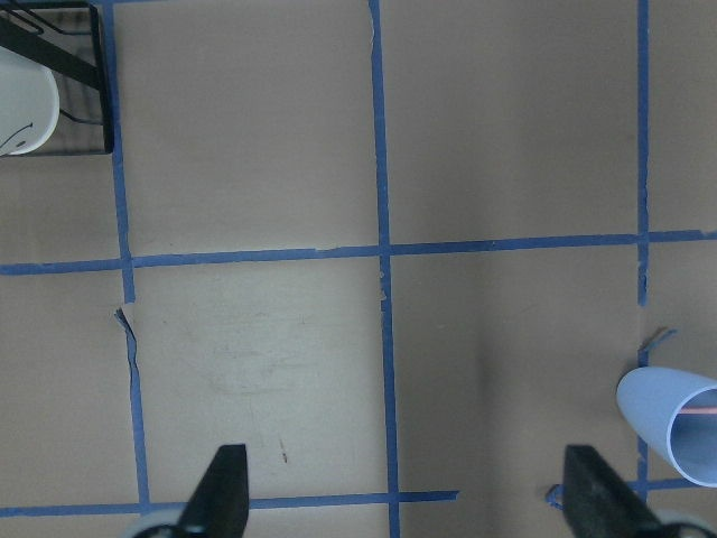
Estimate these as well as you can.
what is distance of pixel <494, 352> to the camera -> The depth is 48.5 cm.
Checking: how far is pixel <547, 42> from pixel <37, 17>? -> Around 44.4 cm.
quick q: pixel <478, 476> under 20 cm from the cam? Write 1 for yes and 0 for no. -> 0
